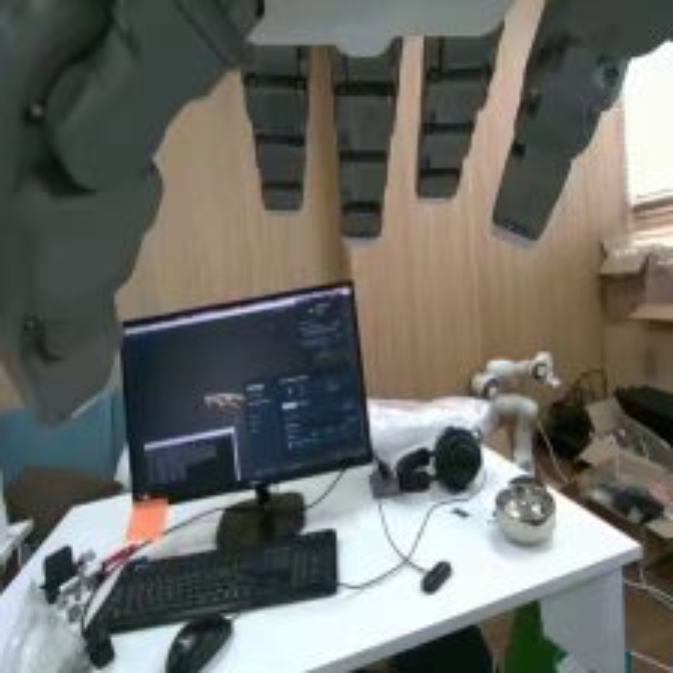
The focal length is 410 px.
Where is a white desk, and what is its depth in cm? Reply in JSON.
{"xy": [449, 557], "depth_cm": 76.6}
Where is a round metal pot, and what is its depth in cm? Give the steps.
Position in the image: (524, 512)
Opposite edges: (505, 535), (547, 493)
Span in pixels = sqrt((547 - 505)^2 + (535 - 493)^2) = 59 px
Physical span: about 11.1 cm
Depth = focal length * physical span / span in pixels = 410 * 11.1 / 59 = 77.1 cm
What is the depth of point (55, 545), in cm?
100.1
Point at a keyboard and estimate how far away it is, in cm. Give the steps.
Position in the image: (226, 578)
Opposite edges: (100, 602), (334, 558)
Span in pixels = sqrt((334 - 100)^2 + (602 - 558)^2) = 238 px
Physical span: about 43.7 cm
Depth = focal length * physical span / span in pixels = 410 * 43.7 / 238 = 75.3 cm
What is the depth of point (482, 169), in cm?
275.6
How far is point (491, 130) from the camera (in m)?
2.771
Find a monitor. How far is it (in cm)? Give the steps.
Position in the image: (250, 395)
Opposite edges: (126, 415), (360, 376)
Span in pixels = sqrt((360 - 126)^2 + (415 - 376)^2) = 237 px
Physical span: about 52.6 cm
Depth = focal length * physical span / span in pixels = 410 * 52.6 / 237 = 91.0 cm
